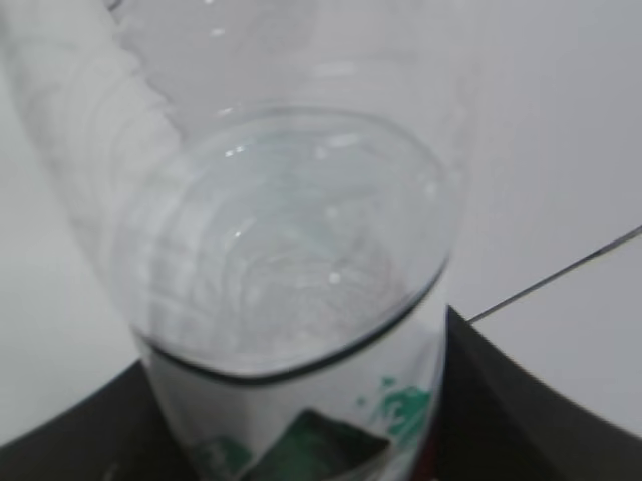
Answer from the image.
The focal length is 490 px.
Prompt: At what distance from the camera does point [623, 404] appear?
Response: 15.5in.

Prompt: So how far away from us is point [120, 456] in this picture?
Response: 2.5in.

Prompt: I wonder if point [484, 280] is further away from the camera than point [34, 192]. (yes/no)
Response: Yes.

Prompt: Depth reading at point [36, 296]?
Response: 10.2in.

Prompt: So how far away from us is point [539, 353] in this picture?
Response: 15.5in.

